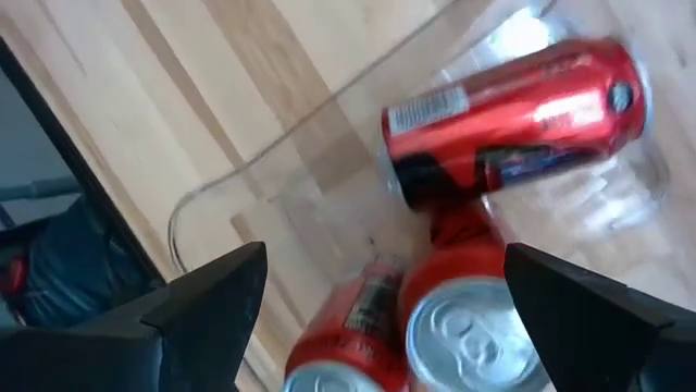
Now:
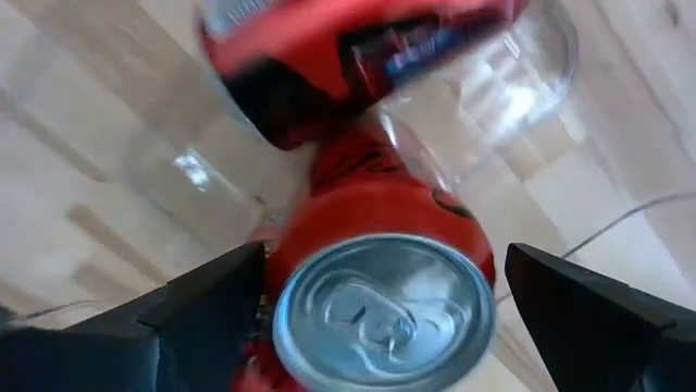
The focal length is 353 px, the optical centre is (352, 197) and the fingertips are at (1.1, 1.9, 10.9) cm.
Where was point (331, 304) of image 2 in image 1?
[446, 322]
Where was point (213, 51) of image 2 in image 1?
[390, 142]
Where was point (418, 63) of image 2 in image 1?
[527, 173]
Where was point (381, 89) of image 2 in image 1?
[495, 186]
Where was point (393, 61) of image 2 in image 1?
[510, 169]
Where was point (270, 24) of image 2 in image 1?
[432, 133]
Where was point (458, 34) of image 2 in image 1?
[562, 160]
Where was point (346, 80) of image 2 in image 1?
[474, 176]
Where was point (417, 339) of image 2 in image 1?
[500, 364]
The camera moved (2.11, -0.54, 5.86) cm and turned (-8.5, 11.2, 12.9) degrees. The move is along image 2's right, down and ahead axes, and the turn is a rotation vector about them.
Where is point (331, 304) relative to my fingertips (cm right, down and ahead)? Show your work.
In image 1: (446, 322)
Lens distortion: small
Without the rotation = (446, 322) rotated by (8.5, -11.2, -12.9) degrees = (391, 248)
Shift in x = 391 - 331 = 60 px
Pixels from centre = 391 - 352 = 39 px
Depth = (focal length × move right - pixels from centre × move ahead) / shift = (353 × 2.11 - 39 × 5.86) / 60 = (744.83 - 228.54) / 60 = 516.29 / 60 = 8.6 cm
Right of the camera = (x - centre x) × depth / focal length = (331 - 352) × 8.6 / 353 = -0.5 cm
Down from the camera = (y - centre y) × depth / focal length = (304 - 197) × 8.6 / 353 = 2.6 cm
Offset = (right, down, depth) - fingertips = (-0.5, 2.6, 8.6) - (1.1, 1.9, 10.9) = (-1.6, 0.7, -2.3) cm
Between the fingers? yes
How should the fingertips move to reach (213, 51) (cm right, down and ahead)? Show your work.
In image 1: (390, 142)
Lens distortion: small
Without the rotation = (390, 142) rotated by (8.5, -11.2, -12.9) degrees = (302, 87)
Shift in x = 302 - 213 = 89 px
Pixels from centre = 302 - 352 = -50 px
Depth = (focal length × move right - pixels from centre × move ahead) / shift = (353 × 2.11 - (-50) × 5.86) / 89 = (744.83 - (-293)) / 89 = 1037.83 / 89 = 11.7 cm
Right of the camera = (x - centre x) × depth / focal length = (213 - 352) × 11.7 / 353 = -4.6 cm
Down from the camera = (y - centre y) × depth / focal length = (51 - 197) × 11.7 / 353 = -4.8 cm
Offset = (right, down, depth) - fingertips = (-4.6, -4.8, 11.7) - (1.1, 1.9, 10.9) = (-5.7, -6.7, 0.8) cm
Between the fingers? no
